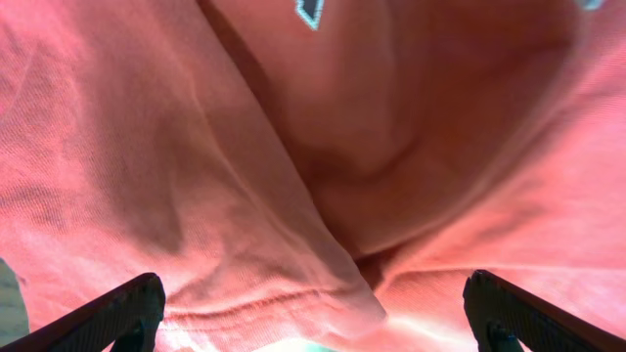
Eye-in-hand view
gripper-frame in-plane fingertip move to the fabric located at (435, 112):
4.7 centimetres right, then 4.0 centimetres up
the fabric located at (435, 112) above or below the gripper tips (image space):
above
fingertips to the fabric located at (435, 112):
8.0 centimetres
